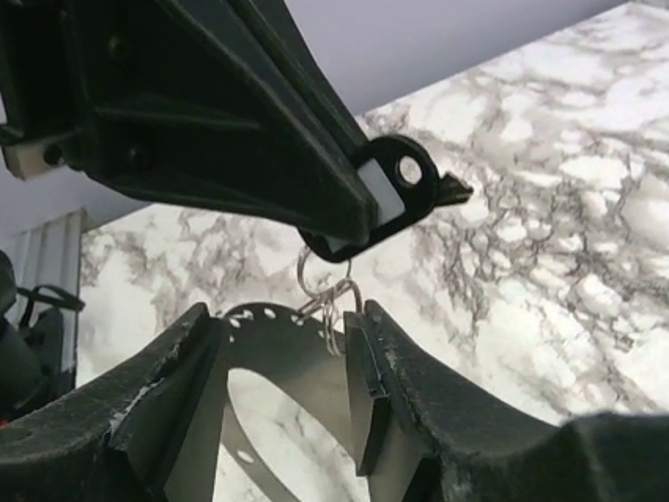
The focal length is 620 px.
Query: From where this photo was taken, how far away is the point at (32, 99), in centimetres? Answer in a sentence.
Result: Measured from the camera, the point at (32, 99) is 16.2 centimetres away.
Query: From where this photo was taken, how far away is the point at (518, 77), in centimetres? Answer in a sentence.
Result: Measured from the camera, the point at (518, 77) is 67.3 centimetres away.
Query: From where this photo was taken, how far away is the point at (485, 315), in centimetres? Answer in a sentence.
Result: Measured from the camera, the point at (485, 315) is 41.9 centimetres away.
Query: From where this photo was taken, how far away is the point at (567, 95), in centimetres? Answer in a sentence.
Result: Measured from the camera, the point at (567, 95) is 61.4 centimetres away.
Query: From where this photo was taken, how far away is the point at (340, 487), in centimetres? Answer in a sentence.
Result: Measured from the camera, the point at (340, 487) is 34.9 centimetres away.
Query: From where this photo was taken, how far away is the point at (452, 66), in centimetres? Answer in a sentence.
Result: Measured from the camera, the point at (452, 66) is 77.1 centimetres away.
